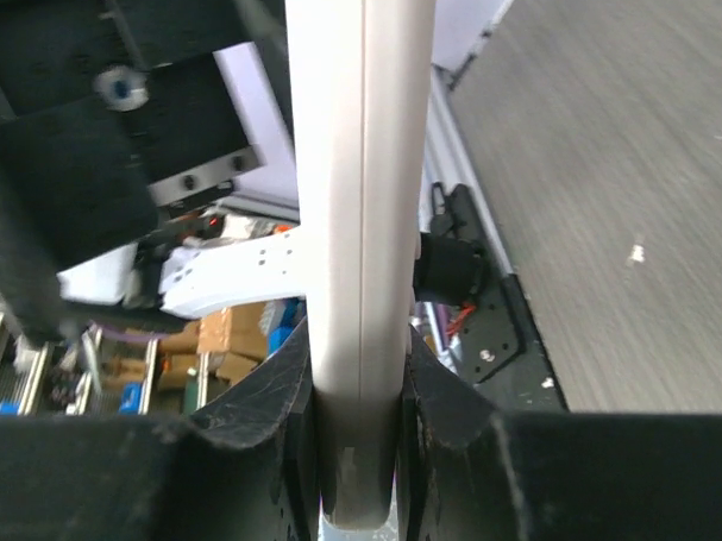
The front-to-back separation from the spot at <152, 193> back to the spot at <196, 260> is 32.5 centimeters.
The front-to-back separation from the spot at <361, 161> back to the spot at <546, 98> is 36.8 centimeters.
The front-to-back separation from the spot at <675, 16> back to the spot at <161, 369> is 363.8 centimeters.
Along the camera's viewing axis, the spot at <691, 369> is 28.9 centimeters out.
The estimated distance from the spot at <161, 369> to the spot at <675, 16> is 414.1 centimeters.
